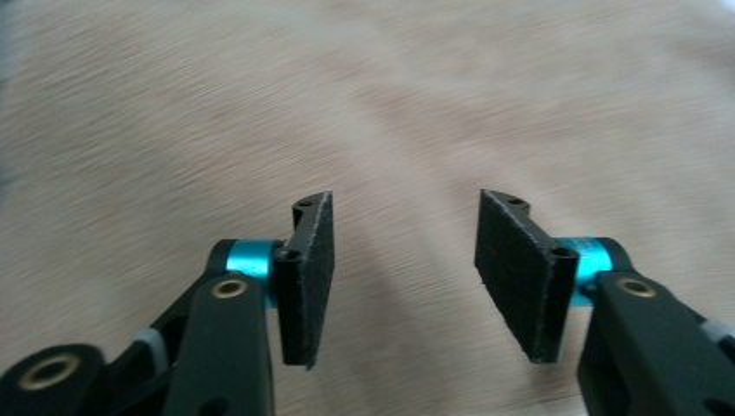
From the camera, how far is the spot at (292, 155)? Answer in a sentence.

Along the camera's viewing axis, the spot at (292, 155) is 19.7cm out.

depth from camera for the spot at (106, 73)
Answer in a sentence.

The distance from the camera to the spot at (106, 73) is 24.3cm.

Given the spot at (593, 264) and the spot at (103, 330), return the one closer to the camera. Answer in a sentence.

Looking at the spot at (593, 264) and the spot at (103, 330), the camera sits closer to the spot at (593, 264).

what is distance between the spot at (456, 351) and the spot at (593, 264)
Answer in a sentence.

The segment joining the spot at (456, 351) and the spot at (593, 264) has a length of 7.9cm.

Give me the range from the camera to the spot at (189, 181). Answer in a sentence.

Looking through the camera, the spot at (189, 181) is about 19.3cm away.

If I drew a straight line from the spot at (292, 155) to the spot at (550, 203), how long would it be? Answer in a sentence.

A straight line from the spot at (292, 155) to the spot at (550, 203) would be 12.8cm long.

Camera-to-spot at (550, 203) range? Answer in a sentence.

The camera is separated from the spot at (550, 203) by 17.2cm.

